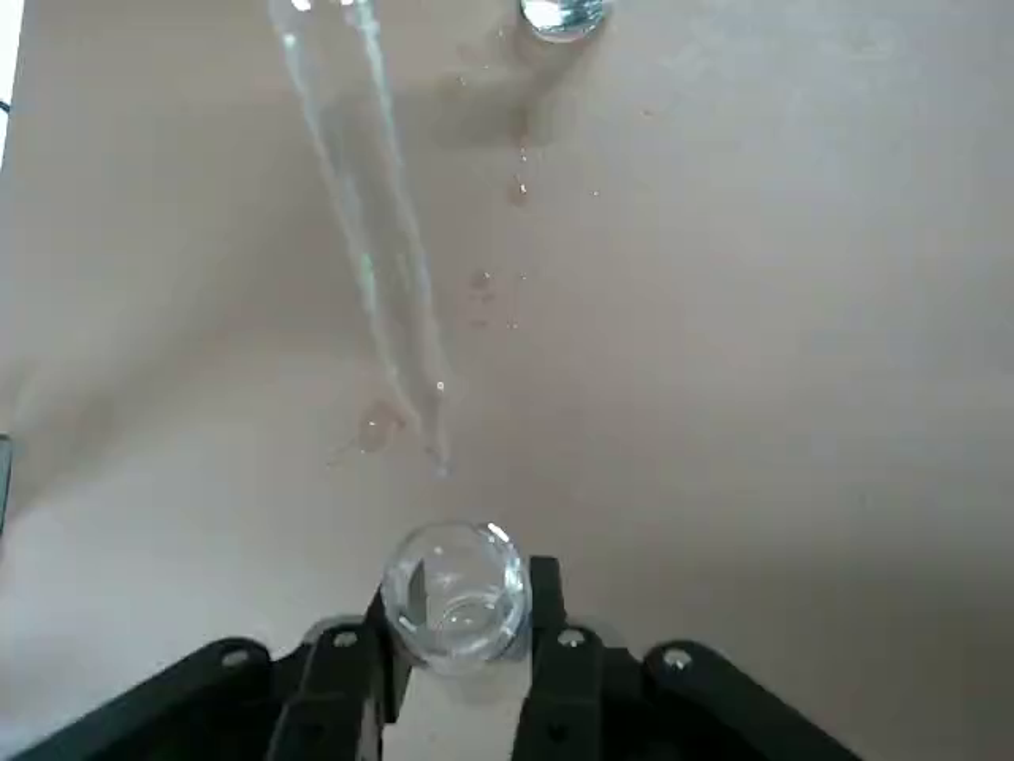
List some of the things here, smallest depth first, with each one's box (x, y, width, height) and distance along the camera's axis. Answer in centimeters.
1. clear glass ball: [382, 522, 149, 153]; 13.2 cm
2. clear plastic tube: [269, 0, 181, 472]; 39.3 cm

